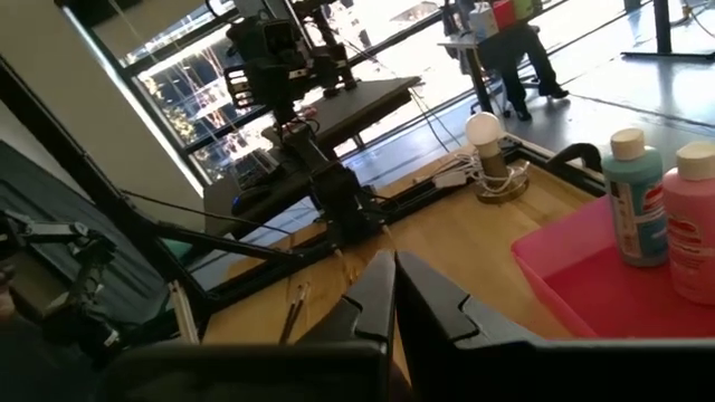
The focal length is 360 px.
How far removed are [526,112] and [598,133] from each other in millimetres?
711

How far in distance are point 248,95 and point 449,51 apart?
9.204 feet

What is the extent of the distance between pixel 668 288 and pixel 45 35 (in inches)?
160.64

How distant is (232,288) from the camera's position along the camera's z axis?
2.605ft

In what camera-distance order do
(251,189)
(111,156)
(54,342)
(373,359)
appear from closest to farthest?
1. (373,359)
2. (54,342)
3. (251,189)
4. (111,156)

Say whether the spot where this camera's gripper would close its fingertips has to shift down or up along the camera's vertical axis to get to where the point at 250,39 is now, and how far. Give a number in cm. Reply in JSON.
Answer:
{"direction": "up", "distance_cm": 25.6}

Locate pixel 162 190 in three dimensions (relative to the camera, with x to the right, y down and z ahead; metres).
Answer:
(-1.971, -0.109, 3.502)

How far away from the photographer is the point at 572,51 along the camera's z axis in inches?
135.38

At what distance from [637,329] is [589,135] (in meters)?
2.303

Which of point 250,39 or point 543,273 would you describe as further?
point 250,39

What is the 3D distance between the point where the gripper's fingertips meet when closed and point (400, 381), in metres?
0.313

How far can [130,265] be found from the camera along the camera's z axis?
2.838m

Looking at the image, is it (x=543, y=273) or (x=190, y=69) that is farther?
(x=190, y=69)

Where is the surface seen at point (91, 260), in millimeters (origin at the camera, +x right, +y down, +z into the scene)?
(-657, 142, 859)

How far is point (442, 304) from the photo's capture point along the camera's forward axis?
7.0 cm

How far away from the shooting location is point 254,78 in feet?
1.585

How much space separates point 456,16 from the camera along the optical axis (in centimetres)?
290.2

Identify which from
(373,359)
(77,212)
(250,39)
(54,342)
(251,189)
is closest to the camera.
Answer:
(373,359)

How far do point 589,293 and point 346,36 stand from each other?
334.1 cm

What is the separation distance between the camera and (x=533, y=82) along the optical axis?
3097 mm

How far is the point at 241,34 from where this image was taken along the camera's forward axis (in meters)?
0.526

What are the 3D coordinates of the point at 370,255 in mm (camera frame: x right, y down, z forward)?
(10, 101, 683)

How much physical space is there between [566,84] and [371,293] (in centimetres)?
357.7

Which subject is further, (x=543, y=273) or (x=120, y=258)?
(x=120, y=258)

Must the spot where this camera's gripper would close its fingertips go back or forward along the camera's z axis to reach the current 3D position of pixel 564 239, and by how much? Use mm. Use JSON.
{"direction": "forward", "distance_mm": 336}

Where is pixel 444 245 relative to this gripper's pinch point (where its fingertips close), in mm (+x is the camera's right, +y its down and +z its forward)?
(123, 55, 503)

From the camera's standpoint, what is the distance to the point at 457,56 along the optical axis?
2881mm
